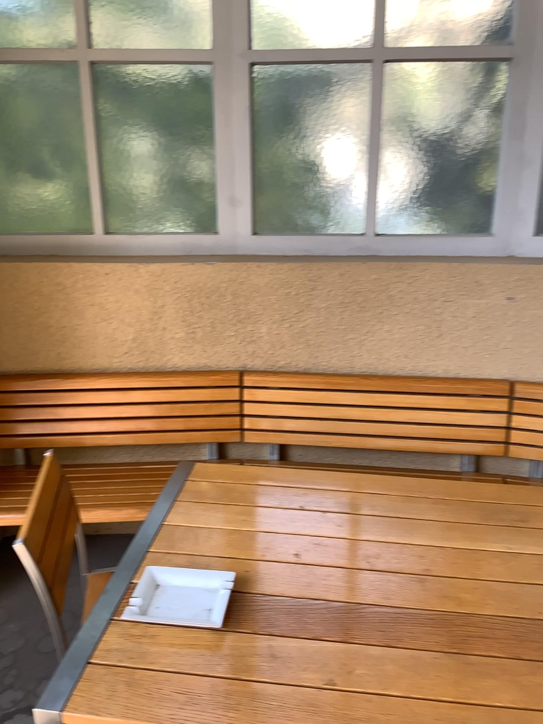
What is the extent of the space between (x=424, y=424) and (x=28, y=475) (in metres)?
1.63

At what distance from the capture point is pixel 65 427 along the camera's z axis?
252 centimetres

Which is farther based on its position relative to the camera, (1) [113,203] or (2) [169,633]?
(1) [113,203]

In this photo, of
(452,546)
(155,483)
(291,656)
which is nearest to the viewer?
(291,656)

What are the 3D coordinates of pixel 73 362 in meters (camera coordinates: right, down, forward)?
(-0.82, 0.03, 2.52)

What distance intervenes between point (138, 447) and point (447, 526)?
4.80ft

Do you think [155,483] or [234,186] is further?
[234,186]

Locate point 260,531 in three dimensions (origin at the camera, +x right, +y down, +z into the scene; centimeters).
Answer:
(-3, 44, 149)

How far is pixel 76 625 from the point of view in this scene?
2.14 metres

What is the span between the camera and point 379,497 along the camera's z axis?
165 cm

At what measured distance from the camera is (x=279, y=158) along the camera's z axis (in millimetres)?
2475

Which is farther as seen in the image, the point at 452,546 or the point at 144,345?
the point at 144,345

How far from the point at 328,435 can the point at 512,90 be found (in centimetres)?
152

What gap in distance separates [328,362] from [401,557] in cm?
121

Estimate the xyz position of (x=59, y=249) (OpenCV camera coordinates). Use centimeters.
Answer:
(-84, -42, 240)

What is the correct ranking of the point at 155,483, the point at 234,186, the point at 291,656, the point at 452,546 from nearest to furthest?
1. the point at 291,656
2. the point at 452,546
3. the point at 155,483
4. the point at 234,186

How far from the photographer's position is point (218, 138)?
2430 mm

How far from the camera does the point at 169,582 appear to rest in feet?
4.20

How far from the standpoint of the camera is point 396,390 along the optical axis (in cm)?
242

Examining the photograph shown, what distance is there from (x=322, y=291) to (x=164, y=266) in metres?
0.64

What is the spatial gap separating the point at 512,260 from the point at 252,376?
112 centimetres

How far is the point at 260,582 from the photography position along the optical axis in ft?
4.28

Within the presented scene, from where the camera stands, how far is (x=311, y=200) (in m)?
2.51
